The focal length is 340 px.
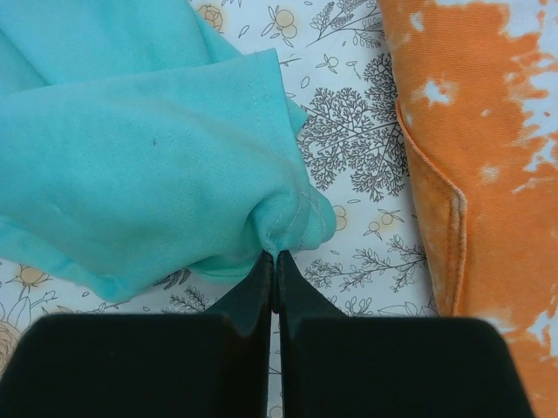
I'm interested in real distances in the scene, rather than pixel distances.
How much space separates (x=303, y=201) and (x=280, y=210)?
0.013m

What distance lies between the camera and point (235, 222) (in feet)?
0.516

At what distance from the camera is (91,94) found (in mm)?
162

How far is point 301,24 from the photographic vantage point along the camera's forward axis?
19.4cm

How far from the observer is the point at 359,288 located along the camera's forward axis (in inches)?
8.09

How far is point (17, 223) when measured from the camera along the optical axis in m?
0.185

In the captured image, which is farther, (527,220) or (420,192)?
(420,192)

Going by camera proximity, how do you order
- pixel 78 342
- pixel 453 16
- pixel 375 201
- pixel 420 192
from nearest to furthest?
pixel 78 342 < pixel 453 16 < pixel 420 192 < pixel 375 201

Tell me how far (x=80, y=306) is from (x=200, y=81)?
0.145 m

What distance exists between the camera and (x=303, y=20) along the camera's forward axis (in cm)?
19.4

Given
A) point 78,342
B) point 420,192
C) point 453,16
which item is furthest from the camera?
point 420,192

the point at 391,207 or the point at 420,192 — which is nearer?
the point at 420,192

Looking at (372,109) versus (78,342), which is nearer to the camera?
(78,342)

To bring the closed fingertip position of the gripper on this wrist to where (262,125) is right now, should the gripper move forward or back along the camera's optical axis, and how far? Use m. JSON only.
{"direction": "forward", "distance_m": 0.019}

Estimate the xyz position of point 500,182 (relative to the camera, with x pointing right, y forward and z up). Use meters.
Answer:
(0.103, 0.157, 0.014)

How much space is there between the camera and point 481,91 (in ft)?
0.502

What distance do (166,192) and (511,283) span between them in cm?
16.9

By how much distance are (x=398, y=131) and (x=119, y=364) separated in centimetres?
20.0

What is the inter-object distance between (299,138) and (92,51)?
12.2 cm

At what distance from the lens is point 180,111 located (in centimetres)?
16.2

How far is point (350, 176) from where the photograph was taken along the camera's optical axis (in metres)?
0.201

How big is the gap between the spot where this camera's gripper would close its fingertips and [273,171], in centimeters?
3.8

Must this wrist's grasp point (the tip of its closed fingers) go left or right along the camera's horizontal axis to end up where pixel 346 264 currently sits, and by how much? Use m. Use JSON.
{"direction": "right", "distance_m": 0.041}

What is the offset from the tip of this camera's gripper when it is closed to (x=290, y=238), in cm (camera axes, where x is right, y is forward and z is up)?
(0.7, 1.0, 0.7)

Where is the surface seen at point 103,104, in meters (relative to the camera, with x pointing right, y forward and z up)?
(-0.082, 0.159, 0.051)

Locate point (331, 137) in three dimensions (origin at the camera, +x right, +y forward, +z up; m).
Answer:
(0.030, 0.199, 0.044)

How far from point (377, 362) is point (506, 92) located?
16.5 cm
